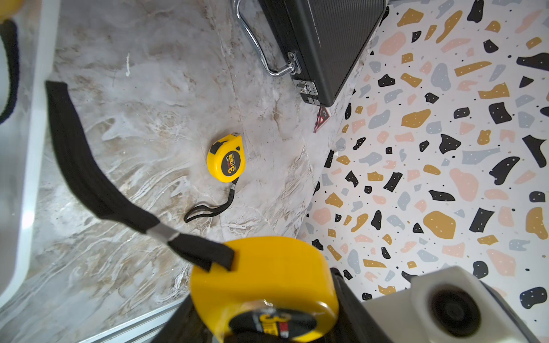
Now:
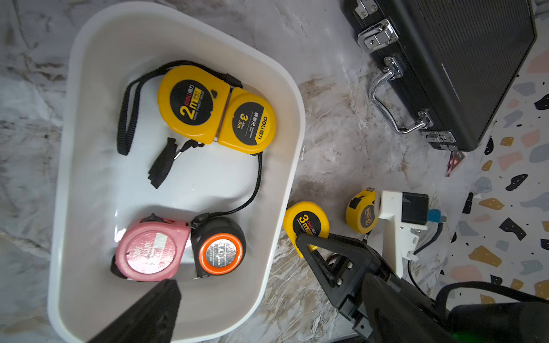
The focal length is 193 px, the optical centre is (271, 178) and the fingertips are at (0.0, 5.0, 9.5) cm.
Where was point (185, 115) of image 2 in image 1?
out of view
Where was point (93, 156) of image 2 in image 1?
out of view
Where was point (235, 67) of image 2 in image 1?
out of view
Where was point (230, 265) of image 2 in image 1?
out of view
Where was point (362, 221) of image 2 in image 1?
[223, 169]
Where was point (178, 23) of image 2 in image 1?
out of view
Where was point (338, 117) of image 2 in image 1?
[187, 25]
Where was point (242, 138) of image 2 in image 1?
out of view
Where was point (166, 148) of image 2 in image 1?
out of view
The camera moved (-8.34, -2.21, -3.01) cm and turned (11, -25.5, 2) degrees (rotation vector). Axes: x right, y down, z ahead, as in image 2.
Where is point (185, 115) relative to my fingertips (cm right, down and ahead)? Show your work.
Same point in image 1: out of view, so can't triangulate
Estimated depth ≈ 16.9 cm
Right of the camera ≈ -7.6 cm
Down from the camera ≈ -5.2 cm
Offset = (right, down, depth) − fingertips = (-7.6, -5.2, 16.9) − (0.0, 5.0, 9.5) = (-7.6, -10.2, 7.4) cm
Would the fingertips close on that exact spot? no
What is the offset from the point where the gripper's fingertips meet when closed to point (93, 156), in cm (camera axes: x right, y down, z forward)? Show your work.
Same point in image 1: out of view, so can't triangulate
Estimated depth ≈ 15.1 cm
Right of the camera = (x − centre x) × depth / focal length = (93 − 271) × 15.1 / 193 = -13.9 cm
Down from the camera = (y − centre y) × depth / focal length = (156 − 178) × 15.1 / 193 = -1.7 cm
Offset = (right, down, depth) − fingertips = (-13.9, -1.7, 15.1) − (0.0, 5.0, 9.5) = (-13.9, -6.7, 5.6) cm
Would the fingertips close on that exact spot? no
